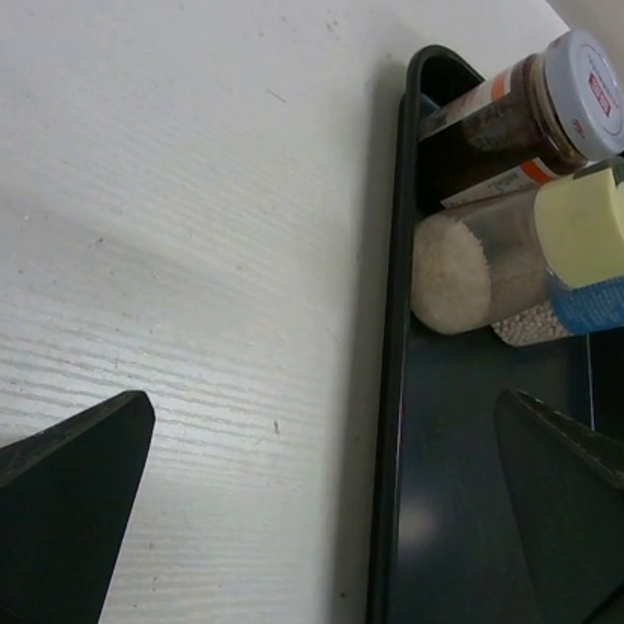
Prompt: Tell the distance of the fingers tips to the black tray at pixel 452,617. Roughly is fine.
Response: 7 inches

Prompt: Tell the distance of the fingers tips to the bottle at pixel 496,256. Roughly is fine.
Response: 6 inches

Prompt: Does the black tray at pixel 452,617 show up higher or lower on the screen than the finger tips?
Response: lower

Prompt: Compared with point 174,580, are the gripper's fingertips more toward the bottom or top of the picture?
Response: top

